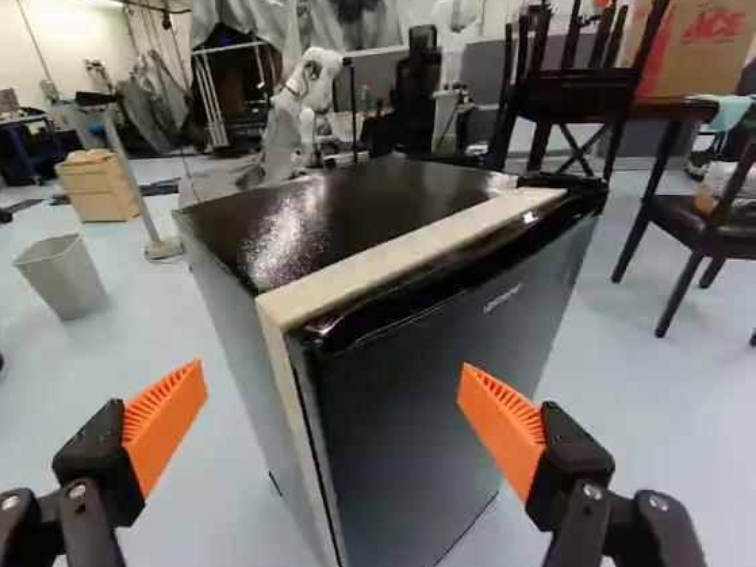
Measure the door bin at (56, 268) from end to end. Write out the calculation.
True size ≈ 41.2 cm
Opposite edges: (42, 239), (80, 317)
Size in the image = √((80 - 42)² + (317 - 239)²) = 87 px
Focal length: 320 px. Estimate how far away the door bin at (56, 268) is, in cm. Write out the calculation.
Distance from the camera = focal length × true size / size in the image = 320 × 41.2 / 87 = 151.5 cm
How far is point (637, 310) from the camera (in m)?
1.39
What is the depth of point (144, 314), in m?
1.65
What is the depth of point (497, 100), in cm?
290.1
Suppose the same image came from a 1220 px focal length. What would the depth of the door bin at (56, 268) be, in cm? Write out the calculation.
Distance from the camera = focal length × true size / size in the image = 1220 × 41.2 / 87 = 577.7 cm
